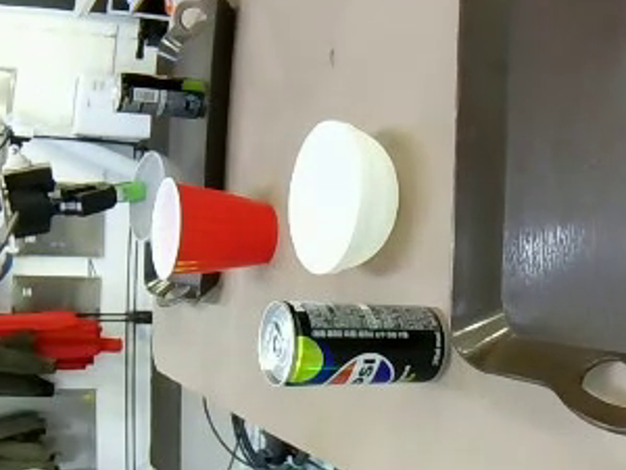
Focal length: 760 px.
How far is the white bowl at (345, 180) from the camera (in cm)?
54.1
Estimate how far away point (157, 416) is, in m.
4.206
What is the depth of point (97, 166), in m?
3.769
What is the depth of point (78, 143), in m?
3.690
